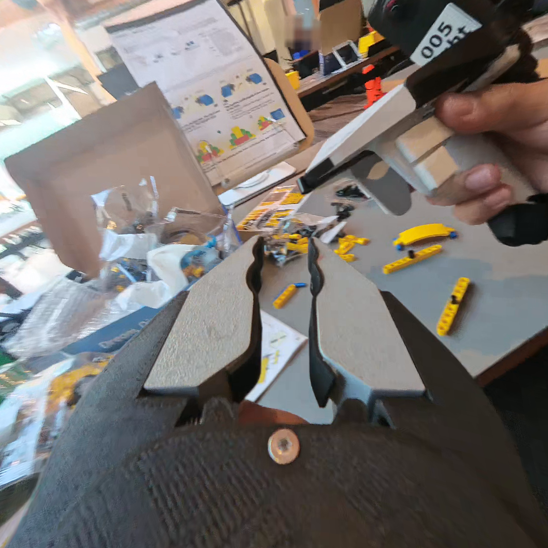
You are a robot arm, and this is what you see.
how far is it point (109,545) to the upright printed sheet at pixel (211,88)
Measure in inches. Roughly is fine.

29 inches

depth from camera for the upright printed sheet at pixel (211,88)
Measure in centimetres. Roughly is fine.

60 centimetres

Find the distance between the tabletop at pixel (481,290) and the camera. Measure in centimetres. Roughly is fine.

25 centimetres

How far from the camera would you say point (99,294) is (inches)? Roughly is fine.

20 inches

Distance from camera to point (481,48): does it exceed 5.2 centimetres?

Yep

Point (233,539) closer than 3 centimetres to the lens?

Nope

